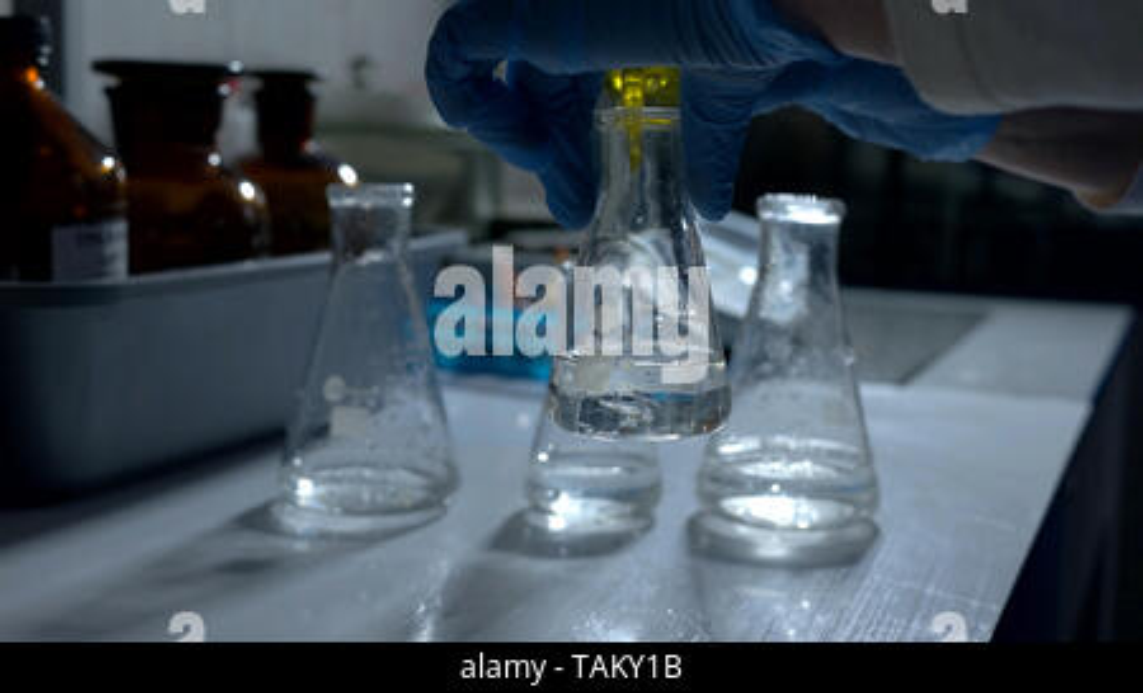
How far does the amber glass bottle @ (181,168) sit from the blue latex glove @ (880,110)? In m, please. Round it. 0.31 m
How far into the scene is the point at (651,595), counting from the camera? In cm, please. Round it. 67 cm
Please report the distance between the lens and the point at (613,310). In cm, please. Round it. 66 cm
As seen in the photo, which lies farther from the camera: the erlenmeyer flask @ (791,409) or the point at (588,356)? the erlenmeyer flask @ (791,409)
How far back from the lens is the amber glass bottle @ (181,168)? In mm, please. 824 mm
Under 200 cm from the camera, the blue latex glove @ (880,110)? yes
